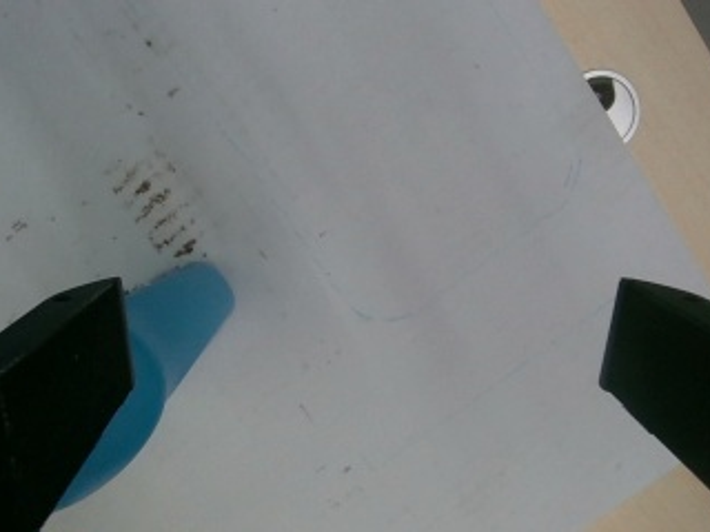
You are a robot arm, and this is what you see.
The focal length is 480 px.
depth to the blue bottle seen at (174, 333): 8 inches.
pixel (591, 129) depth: 12 inches.
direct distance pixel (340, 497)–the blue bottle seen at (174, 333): 7 inches.
